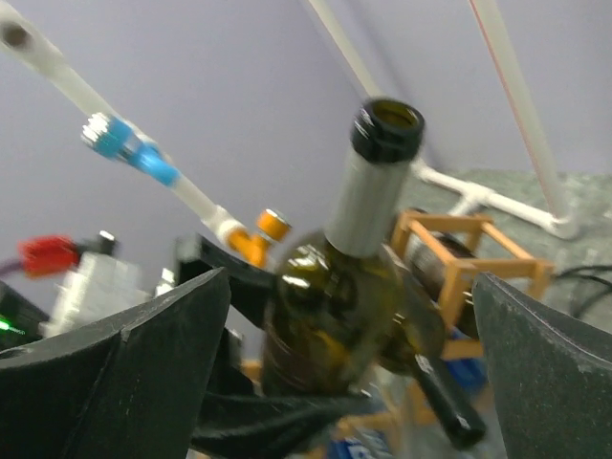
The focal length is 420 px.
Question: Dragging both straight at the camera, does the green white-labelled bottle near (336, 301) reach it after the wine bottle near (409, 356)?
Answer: No.

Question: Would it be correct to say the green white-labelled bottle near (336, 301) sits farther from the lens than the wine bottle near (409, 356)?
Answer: No.

